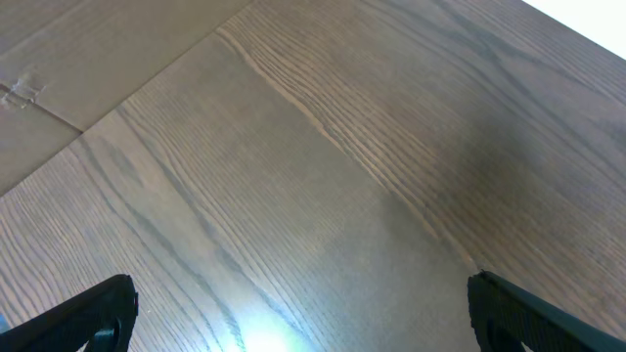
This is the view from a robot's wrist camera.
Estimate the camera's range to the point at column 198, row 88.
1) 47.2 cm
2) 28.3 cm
1

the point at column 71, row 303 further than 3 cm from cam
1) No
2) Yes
2

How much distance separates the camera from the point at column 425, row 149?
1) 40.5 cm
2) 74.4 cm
1

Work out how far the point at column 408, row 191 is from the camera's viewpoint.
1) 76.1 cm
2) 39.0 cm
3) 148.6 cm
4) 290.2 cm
2

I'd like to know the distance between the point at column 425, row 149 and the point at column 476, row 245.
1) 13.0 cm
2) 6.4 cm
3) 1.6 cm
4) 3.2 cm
1

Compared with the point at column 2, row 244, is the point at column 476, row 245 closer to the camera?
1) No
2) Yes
2

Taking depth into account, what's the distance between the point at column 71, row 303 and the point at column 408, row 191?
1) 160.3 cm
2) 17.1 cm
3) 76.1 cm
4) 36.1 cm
4

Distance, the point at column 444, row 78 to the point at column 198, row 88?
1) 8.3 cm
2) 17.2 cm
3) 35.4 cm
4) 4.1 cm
3

